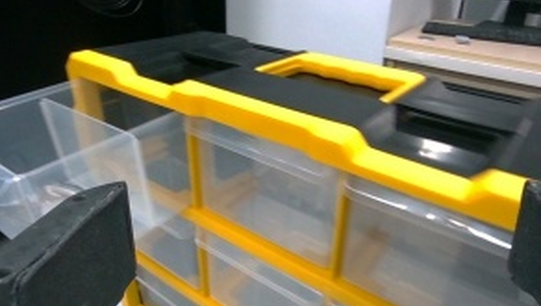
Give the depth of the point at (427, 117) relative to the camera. 234 millimetres
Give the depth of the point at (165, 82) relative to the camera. 298 millimetres
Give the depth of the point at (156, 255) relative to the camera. 387 millimetres
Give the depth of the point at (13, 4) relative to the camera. 1221 millimetres
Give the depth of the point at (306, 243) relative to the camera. 253 millimetres
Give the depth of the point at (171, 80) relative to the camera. 301 millimetres
